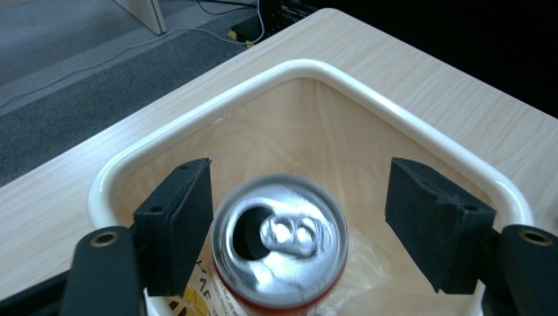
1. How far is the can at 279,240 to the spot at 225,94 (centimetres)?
Roughly 9.2 centimetres.
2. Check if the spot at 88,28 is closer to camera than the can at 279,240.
No.
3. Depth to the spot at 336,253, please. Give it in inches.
Its depth is about 4.3 inches.
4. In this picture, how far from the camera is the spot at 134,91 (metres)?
1.277 metres or so.
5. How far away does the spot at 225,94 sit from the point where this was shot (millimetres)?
The spot at 225,94 sits about 164 millimetres away.
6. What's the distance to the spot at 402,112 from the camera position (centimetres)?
Estimated at 16.1 centimetres.
